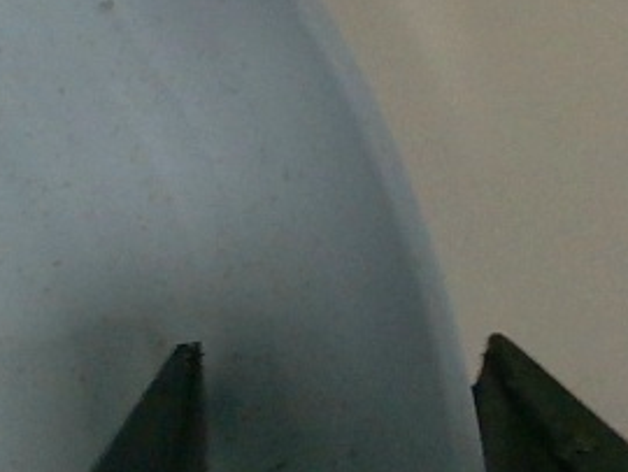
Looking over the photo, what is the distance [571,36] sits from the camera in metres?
0.128

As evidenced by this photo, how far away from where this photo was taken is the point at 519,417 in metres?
0.087

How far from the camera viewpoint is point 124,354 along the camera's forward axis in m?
0.107

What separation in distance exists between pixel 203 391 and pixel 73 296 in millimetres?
19

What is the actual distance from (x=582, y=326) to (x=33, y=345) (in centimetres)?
6.8

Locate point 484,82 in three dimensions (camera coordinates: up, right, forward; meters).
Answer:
(0.021, 0.023, 0.126)

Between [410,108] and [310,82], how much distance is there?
0.087 feet

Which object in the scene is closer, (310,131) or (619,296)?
(310,131)

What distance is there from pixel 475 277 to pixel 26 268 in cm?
5.6

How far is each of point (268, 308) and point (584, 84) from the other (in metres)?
0.056

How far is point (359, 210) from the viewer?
0.329 feet

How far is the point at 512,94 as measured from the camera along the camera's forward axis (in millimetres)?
126

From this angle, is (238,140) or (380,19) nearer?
(238,140)

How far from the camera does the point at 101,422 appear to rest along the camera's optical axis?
0.107m

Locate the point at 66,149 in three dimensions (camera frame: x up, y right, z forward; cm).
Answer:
(1.0, -3.0, 10.9)

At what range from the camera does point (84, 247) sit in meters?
0.108

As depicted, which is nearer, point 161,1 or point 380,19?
point 161,1

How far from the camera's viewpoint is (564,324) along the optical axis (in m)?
0.121

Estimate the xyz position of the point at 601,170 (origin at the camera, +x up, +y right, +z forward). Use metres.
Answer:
(0.009, 0.037, 0.125)

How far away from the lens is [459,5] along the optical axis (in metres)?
0.128
